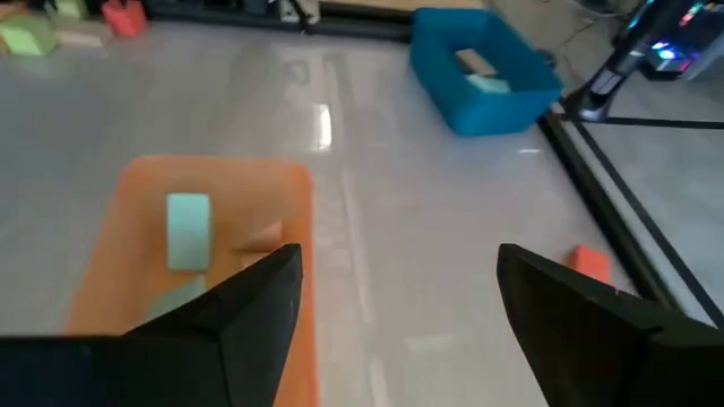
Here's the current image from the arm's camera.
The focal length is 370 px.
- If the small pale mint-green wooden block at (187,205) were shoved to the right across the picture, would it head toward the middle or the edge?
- the middle
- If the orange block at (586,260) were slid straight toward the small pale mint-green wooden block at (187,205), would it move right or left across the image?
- left
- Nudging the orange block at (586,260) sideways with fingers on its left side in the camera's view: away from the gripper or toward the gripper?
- away from the gripper
